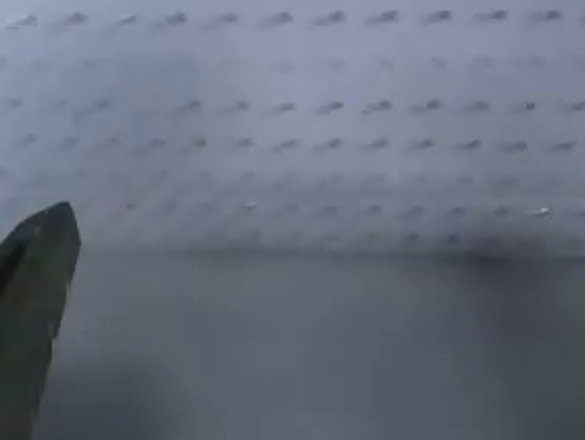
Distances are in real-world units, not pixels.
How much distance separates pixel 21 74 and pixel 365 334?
9.87 inches

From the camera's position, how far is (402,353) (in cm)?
39.1

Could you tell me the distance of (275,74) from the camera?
1.267 ft

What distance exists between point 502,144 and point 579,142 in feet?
0.142

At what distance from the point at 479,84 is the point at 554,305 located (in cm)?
14.0

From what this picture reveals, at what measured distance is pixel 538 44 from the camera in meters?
0.364

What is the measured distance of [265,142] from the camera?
41.2cm

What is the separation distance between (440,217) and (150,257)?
19.2 centimetres

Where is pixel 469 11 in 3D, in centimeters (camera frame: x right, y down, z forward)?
(9.0, -10.5, 35.6)

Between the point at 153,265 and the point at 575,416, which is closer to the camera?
the point at 575,416

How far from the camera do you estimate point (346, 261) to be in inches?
17.56

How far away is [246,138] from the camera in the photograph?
41.2cm

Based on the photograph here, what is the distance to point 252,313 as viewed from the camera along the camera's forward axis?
419mm

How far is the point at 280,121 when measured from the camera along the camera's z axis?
1.325 ft

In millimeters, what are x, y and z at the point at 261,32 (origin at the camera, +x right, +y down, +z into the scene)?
(-17, -99, 371)

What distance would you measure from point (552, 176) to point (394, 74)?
0.387 ft

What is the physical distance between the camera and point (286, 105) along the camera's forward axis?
0.397 m

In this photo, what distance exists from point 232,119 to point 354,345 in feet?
0.492

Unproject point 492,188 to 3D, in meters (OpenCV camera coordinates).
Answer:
(0.121, -0.018, 0.419)
